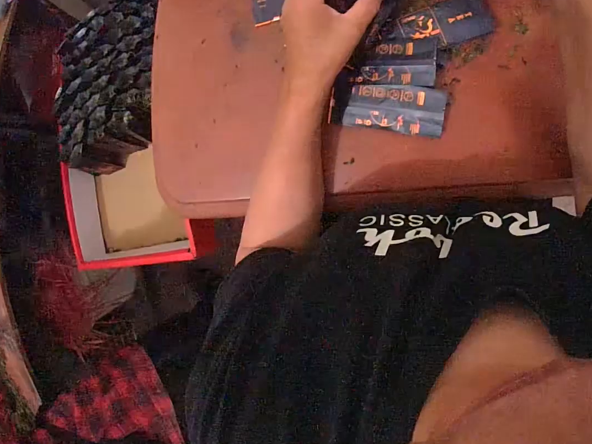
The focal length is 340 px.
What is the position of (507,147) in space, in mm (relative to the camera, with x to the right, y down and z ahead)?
(245, -85, 335)

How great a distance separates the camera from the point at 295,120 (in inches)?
12.66

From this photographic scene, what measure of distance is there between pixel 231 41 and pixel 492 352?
435 millimetres

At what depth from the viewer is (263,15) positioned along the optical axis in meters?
0.380

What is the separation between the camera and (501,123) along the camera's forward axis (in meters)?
0.332

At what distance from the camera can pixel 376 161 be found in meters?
0.379

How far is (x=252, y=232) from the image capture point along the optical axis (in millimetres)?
379

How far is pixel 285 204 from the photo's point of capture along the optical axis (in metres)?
0.354

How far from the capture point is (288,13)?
0.276m

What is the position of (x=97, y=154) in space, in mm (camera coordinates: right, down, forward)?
(-408, -118, 591)

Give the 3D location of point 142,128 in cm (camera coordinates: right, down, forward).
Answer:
(-28.1, -15.5, 54.6)

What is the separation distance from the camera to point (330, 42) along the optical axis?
27.8cm

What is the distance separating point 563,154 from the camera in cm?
31.3
